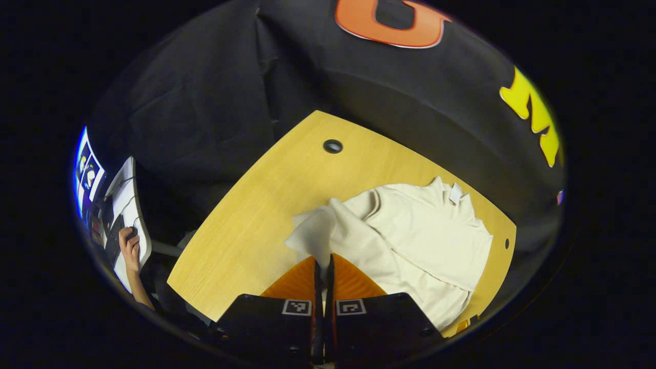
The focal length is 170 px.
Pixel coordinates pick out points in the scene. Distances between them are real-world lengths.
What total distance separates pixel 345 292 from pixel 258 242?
257mm

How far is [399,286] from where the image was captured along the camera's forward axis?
23.3 centimetres

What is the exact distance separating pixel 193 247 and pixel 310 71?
23.40 inches

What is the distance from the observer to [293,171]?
14.88 inches

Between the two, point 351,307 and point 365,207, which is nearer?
point 351,307

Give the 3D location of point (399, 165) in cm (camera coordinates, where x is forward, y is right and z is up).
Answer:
(41.4, 19.9, 6.7)

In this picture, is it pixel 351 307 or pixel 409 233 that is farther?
pixel 409 233

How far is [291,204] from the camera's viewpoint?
0.336 metres

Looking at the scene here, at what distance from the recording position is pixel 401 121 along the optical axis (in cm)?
36.0

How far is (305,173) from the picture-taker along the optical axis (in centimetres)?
37.8

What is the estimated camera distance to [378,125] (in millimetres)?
413

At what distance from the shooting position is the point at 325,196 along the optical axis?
1.149 ft

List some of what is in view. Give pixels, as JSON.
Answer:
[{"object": "white desk", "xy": [128, 205]}]

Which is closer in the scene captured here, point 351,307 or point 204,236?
point 351,307

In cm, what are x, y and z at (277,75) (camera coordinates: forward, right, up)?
(40.7, -16.4, 42.2)

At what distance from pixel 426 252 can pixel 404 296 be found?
296mm

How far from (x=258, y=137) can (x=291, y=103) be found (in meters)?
0.241

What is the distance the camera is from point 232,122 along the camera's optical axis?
50.9cm
